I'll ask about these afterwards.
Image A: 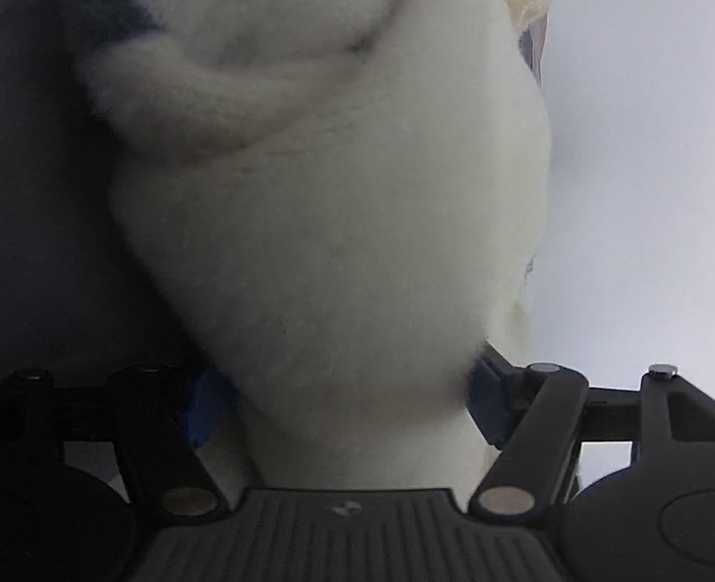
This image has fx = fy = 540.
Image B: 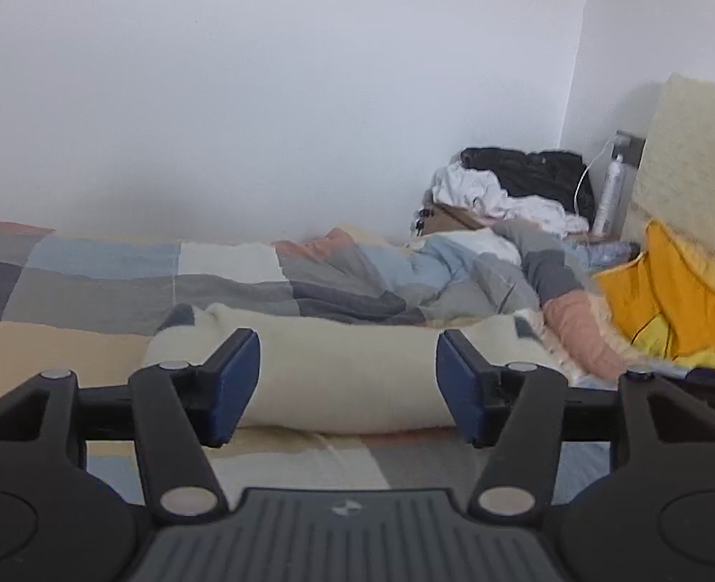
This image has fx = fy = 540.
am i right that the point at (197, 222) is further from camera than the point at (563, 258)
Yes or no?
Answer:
yes
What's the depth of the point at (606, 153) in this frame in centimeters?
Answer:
141.0 cm or so.
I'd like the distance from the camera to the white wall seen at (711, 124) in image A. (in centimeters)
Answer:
It's roughly 105.3 cm from the lens.
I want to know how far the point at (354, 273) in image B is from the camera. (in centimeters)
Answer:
Roughly 95.4 cm.
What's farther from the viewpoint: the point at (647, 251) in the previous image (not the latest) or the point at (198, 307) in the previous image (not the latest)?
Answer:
The point at (647, 251) in the previous image (not the latest) is farther.
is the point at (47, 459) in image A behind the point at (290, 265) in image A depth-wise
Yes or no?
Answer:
no
